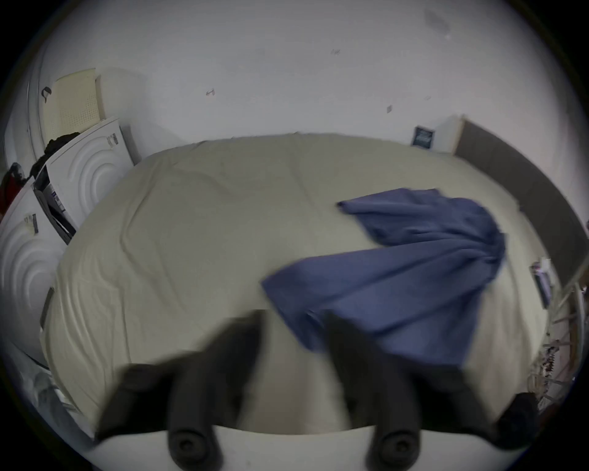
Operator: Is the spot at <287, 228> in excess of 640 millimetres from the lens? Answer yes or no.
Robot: no
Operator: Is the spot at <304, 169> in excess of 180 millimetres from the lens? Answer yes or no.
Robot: yes
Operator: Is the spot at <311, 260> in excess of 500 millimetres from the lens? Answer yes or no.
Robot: no
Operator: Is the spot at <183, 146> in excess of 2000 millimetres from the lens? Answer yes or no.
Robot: no
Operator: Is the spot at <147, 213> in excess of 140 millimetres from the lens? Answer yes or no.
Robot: yes
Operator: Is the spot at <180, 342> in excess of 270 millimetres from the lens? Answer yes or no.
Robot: no
